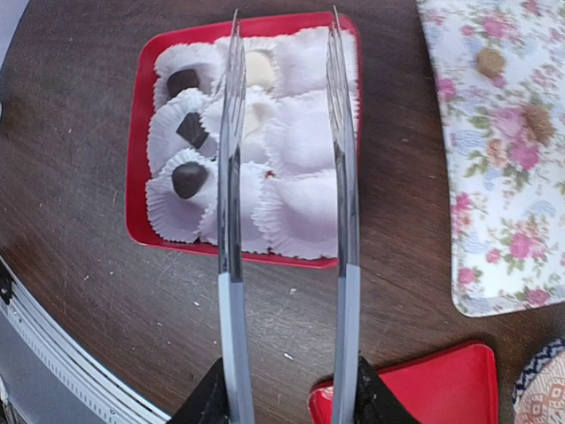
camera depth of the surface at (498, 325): 0.217 meters
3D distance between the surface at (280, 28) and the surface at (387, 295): 0.238 meters
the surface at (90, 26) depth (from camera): 0.308 meters
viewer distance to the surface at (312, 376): 0.263 meters
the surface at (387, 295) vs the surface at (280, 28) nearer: The surface at (280, 28)
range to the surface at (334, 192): 0.222 meters
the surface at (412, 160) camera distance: 0.230 meters
